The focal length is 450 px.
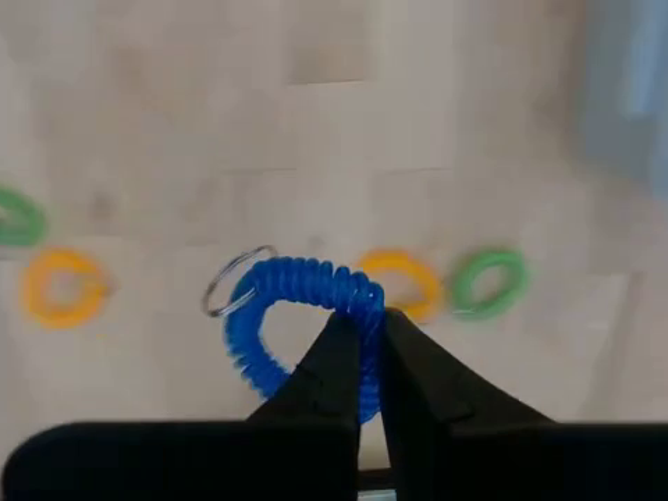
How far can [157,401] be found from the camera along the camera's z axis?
31.1 cm

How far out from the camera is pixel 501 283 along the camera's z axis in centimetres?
30.2

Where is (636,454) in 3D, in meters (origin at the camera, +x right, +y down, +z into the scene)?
(0.024, 0.016, 0.036)

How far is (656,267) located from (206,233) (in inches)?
11.82

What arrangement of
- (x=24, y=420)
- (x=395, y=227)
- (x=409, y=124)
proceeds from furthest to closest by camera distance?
(x=24, y=420) → (x=395, y=227) → (x=409, y=124)

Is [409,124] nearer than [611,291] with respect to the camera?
Yes

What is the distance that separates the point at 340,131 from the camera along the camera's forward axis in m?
0.26

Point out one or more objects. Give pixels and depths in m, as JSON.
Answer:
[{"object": "bright blue spring keychain", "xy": [290, 323], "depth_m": 0.298}]

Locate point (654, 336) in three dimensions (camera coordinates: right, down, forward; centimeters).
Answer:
(23.3, 6.2, 33.1)

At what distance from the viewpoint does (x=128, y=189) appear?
0.26 m

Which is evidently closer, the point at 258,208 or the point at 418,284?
the point at 258,208

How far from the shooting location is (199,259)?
0.906 feet

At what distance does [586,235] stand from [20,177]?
348 millimetres

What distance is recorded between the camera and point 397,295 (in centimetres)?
29.8

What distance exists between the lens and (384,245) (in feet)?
0.94

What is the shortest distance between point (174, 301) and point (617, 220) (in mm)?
290

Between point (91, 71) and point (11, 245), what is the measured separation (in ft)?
0.38

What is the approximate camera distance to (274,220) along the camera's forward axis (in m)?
0.27
